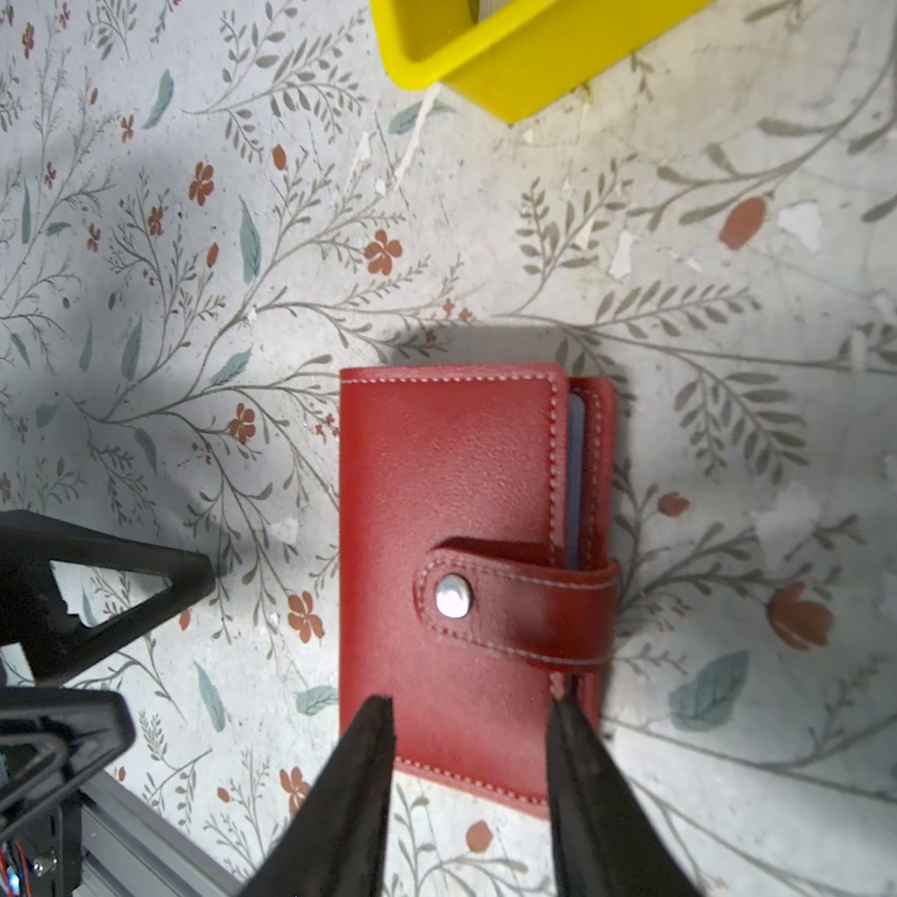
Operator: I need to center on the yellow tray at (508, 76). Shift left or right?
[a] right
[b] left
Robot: a
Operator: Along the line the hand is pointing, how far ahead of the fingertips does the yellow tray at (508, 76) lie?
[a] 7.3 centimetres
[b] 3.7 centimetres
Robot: a
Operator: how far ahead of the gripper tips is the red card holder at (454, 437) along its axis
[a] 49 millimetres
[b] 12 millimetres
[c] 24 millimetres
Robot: a
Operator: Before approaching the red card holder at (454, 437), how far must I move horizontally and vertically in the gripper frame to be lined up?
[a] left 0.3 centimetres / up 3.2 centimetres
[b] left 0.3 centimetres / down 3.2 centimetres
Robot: a
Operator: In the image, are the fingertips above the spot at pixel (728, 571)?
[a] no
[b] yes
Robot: a
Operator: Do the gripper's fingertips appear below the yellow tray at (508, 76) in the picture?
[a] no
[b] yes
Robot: b
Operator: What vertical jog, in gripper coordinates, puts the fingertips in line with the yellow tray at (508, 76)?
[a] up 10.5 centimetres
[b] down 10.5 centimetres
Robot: a
